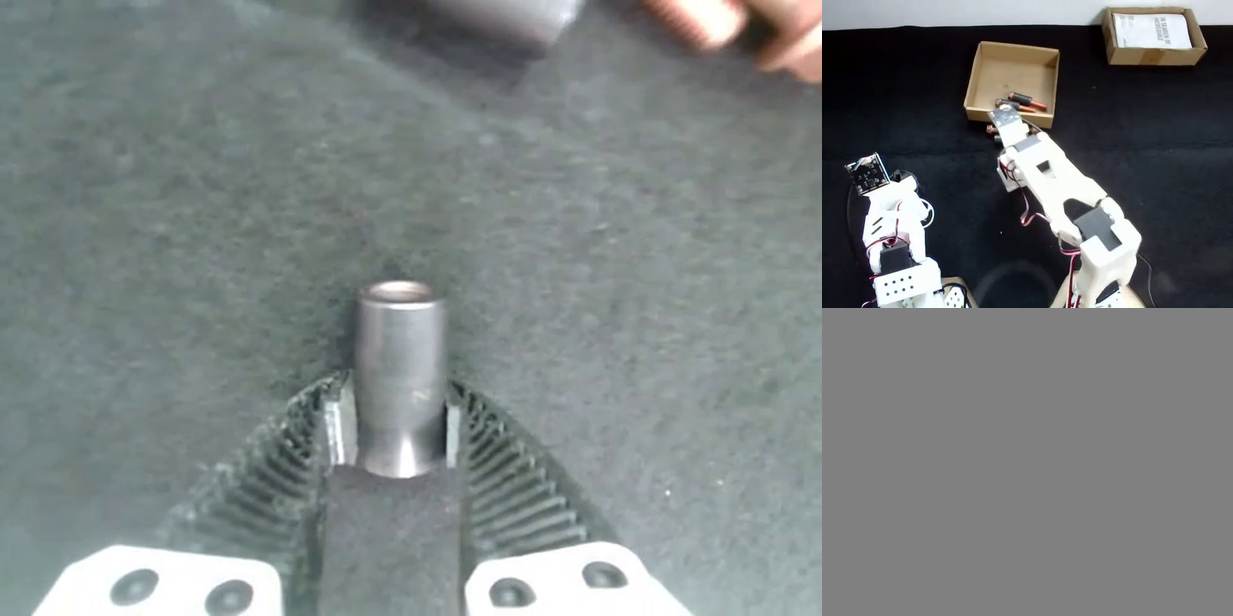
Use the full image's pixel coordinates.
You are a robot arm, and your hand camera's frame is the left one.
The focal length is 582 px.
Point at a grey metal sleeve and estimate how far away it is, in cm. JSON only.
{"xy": [401, 353], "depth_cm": 11.7}
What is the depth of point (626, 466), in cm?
14.6
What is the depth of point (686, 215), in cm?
13.2
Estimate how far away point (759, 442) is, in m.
0.15
